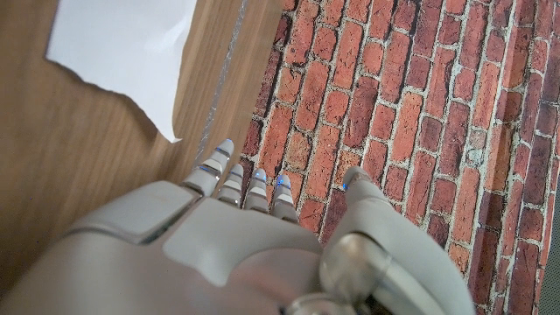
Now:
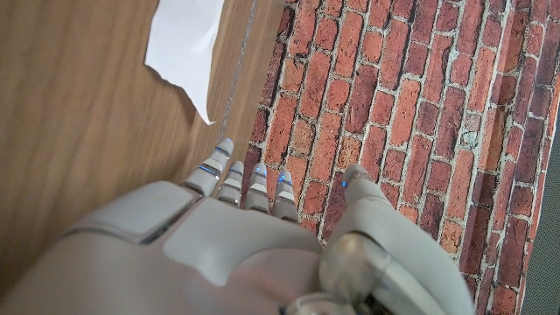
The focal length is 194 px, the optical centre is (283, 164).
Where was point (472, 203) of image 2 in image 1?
[478, 225]
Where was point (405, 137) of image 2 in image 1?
[407, 153]
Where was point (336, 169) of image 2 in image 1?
[333, 185]
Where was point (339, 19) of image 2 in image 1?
[338, 29]
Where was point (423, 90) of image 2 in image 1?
[426, 104]
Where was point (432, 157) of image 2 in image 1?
[436, 174]
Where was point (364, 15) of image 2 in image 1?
[364, 25]
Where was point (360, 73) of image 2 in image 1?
[360, 84]
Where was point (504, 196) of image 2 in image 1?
[513, 218]
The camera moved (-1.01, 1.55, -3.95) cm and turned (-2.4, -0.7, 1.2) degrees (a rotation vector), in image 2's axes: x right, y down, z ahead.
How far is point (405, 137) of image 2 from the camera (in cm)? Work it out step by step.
In image 1: (407, 153)
Lens distortion: small
With the camera's turn undone = (407, 153) rotated by (2.4, 0.7, -1.2) degrees = (410, 142)
Shift in x = 410 - 405 = 5 px, too small to triangulate
Depth by eye ≈ 55.9 cm
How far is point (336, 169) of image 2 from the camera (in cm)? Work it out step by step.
In image 1: (333, 185)
Lens distortion: small
With the camera's turn undone = (333, 185) rotated by (2.4, 0.7, -1.2) degrees = (336, 176)
Shift in y = 176 - 169 = 7 px, too small to triangulate
Depth by eye ≈ 55.1 cm
